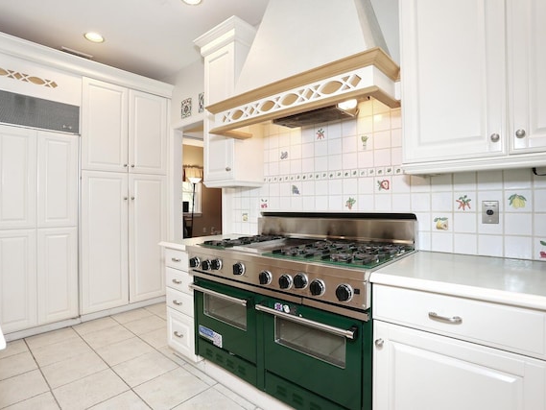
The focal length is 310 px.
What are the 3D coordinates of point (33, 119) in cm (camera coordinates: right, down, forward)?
(-204, -72, 261)

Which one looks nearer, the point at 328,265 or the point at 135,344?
the point at 328,265

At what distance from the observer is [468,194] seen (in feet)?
5.15

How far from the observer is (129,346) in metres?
2.47

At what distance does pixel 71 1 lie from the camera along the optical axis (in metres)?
2.25

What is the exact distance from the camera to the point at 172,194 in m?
3.48

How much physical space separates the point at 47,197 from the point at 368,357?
9.37ft

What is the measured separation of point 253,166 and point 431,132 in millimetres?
1336

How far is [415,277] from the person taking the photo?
44.8 inches

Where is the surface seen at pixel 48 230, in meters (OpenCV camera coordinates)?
(-1.97, 0.23, 2.70)

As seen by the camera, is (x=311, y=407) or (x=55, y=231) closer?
(x=311, y=407)

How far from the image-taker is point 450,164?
1.36m

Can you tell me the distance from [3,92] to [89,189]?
38.6 inches

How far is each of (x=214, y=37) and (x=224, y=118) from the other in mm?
751

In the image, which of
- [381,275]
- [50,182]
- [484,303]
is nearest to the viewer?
[484,303]

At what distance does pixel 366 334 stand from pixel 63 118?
3.02 m

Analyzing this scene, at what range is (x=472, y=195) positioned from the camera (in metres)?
1.56

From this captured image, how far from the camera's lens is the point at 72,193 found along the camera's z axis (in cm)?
283

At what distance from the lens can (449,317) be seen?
107 centimetres

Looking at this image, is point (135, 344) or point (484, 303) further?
point (135, 344)

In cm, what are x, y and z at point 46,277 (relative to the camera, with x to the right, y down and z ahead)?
(-199, 64, 269)

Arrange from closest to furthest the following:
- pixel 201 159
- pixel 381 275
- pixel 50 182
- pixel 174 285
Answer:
pixel 381 275 → pixel 174 285 → pixel 50 182 → pixel 201 159

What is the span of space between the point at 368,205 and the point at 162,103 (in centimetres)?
263
